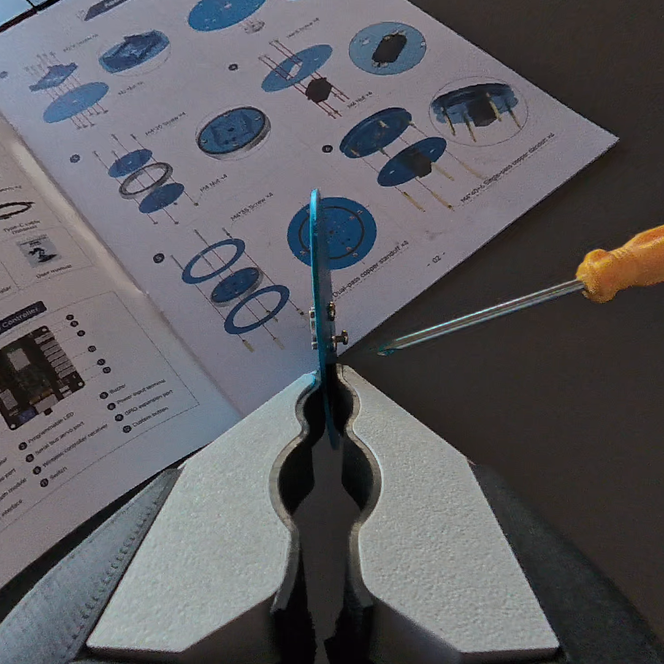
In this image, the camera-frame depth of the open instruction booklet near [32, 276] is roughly 0.216 m.
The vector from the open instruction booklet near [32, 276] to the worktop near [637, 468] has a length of 0.249 m.
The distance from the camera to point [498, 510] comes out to 0.081 m.
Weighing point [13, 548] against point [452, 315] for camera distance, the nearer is point [13, 548].
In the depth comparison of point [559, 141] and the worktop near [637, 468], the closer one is the worktop near [637, 468].
